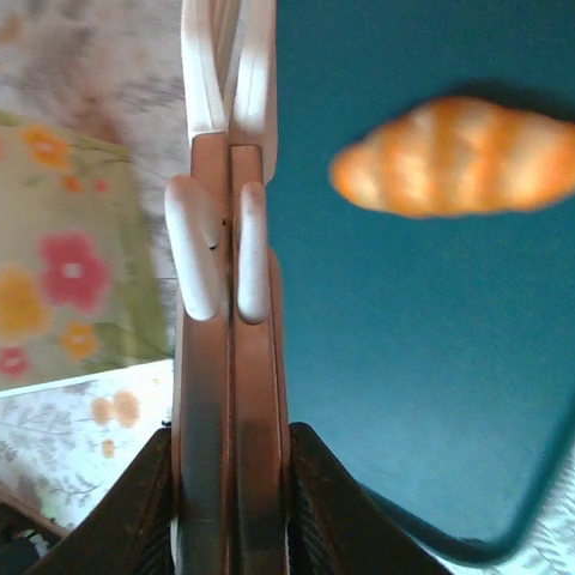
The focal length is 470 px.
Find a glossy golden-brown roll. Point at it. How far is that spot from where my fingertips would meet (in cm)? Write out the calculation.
Where the fingertips would meet: pixel (230, 448), depth: about 9.6 cm
Glossy golden-brown roll: pixel (460, 156), depth: about 23.8 cm
Forward = object depth - fingertip depth = 23.8 - 9.6 = 14.2 cm
Right of the fingertips: about 12.1 cm
Down from the fingertips: about -10.2 cm
Distance = sqrt(forward^2 + right^2 + down^2) = sqrt(14.2^2 + 12.1^2 + (-10.2)^2) = 21.3 cm
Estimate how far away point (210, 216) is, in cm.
8.9
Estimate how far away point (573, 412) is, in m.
0.241
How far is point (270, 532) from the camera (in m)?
0.076
